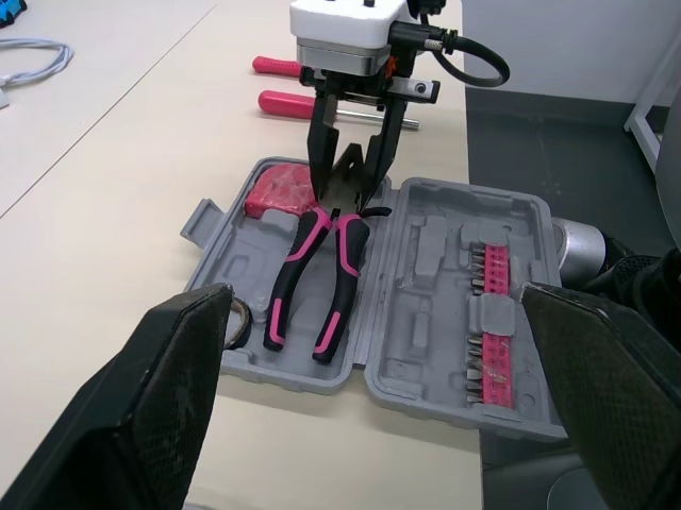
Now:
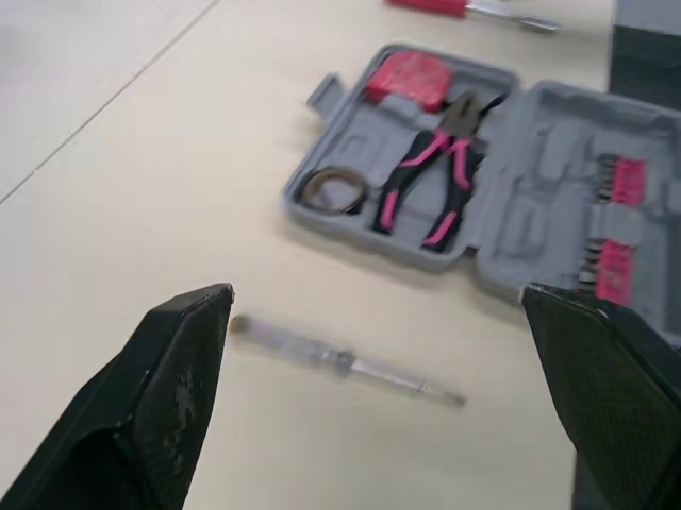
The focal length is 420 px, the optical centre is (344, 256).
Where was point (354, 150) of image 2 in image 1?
[237, 272]
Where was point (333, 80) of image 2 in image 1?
[208, 206]
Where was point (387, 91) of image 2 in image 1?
[266, 207]
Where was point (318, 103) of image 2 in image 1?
[193, 233]
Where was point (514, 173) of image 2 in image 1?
[394, 276]
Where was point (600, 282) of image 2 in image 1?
[485, 378]
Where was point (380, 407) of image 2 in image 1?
out of view
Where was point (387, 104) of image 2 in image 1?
[267, 219]
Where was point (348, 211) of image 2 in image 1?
[233, 345]
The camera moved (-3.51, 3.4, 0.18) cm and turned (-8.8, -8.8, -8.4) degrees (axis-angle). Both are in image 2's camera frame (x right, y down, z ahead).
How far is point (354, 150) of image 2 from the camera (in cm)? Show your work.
In image 1: (237, 272)
Lens distortion: small
With the camera's turn undone = (237, 272) rotated by (8.8, 8.8, 8.4) degrees = (306, 197)
Shift in x = 306 - 354 = -48 px
Pixels from centre = 306 - 344 = -38 px
Depth = (focal length × move right - pixels from centre × move ahead) / shift = (420 × (-3.51) - (-38) × 0.18) / (-48) = (-1474.2 - (-6.84)) / (-48) = -1467.36 / (-48) = 30.6 cm
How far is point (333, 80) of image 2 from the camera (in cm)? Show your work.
In image 1: (208, 206)
Lens distortion: small
With the camera's turn undone = (208, 206) rotated by (8.8, 8.8, 8.4) degrees = (286, 127)
Shift in x = 286 - 333 = -47 px
Pixels from centre = 286 - 344 = -58 px
Depth = (focal length × move right - pixels from centre × move ahead) / shift = (420 × (-3.51) - (-58) × 0.18) / (-47) = (-1474.2 - (-10.44)) / (-47) = -1463.76 / (-47) = 31.1 cm
